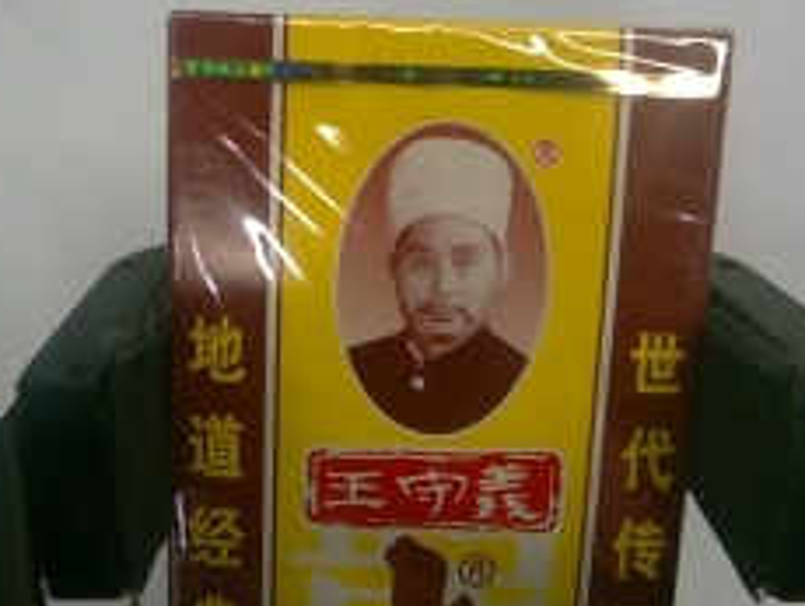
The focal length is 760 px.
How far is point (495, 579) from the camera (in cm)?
8.2
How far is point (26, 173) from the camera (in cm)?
18.5
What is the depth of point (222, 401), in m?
0.080
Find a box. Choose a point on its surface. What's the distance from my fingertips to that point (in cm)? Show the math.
Where the fingertips would meet: at (412, 296), depth ≈ 11.2 cm
Box: at (442, 176), depth ≈ 7.7 cm
Ahead = object depth - fingertip depth = 7.7 - 11.2 = -3.5 cm
Right of the fingertips ≈ 0.0 cm
Down from the fingertips ≈ -1.4 cm
Distance = √(ahead² + right² + down²) = √((-3.5)² + 0.0² + (-1.4)²) = 3.8 cm
